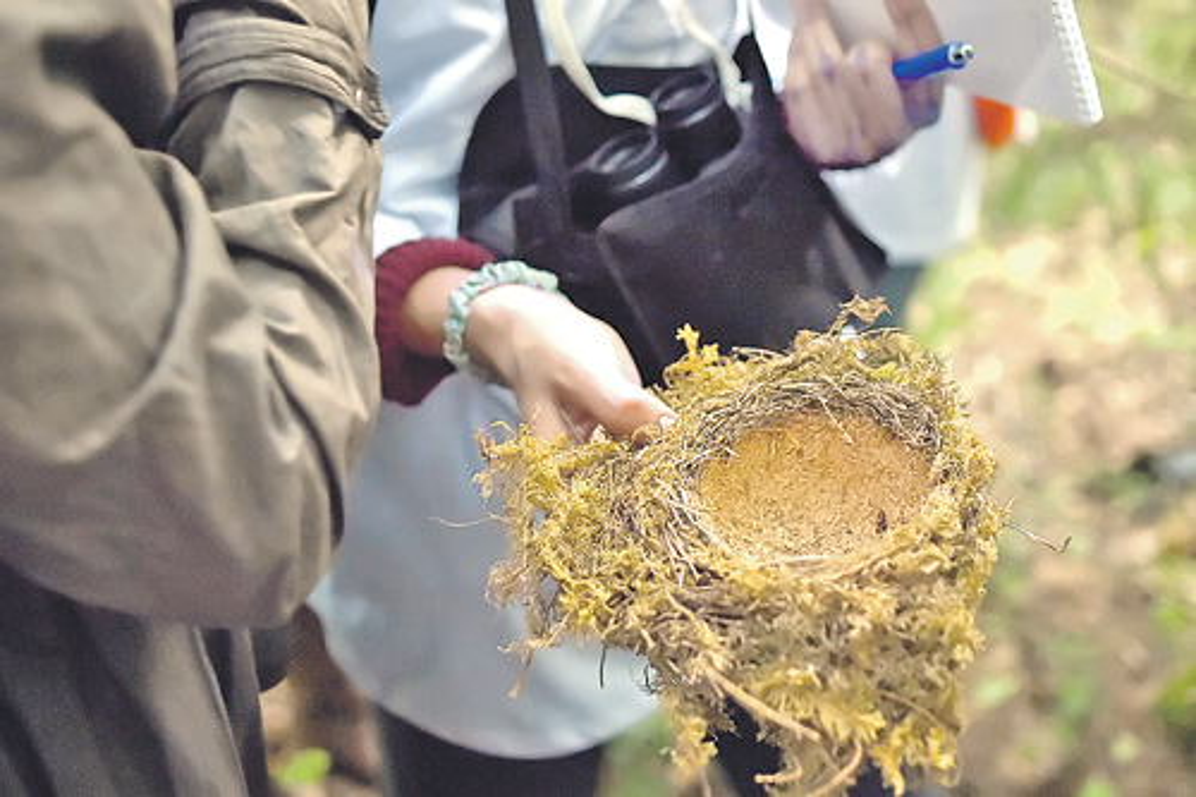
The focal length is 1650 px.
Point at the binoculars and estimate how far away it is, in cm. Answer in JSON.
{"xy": [656, 149], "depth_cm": 100.4}
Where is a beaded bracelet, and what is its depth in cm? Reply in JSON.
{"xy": [477, 290], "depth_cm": 96.7}
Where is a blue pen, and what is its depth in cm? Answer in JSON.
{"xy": [934, 61], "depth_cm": 98.7}
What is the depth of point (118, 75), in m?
0.722
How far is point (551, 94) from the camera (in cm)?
97.8
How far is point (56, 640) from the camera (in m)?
0.800
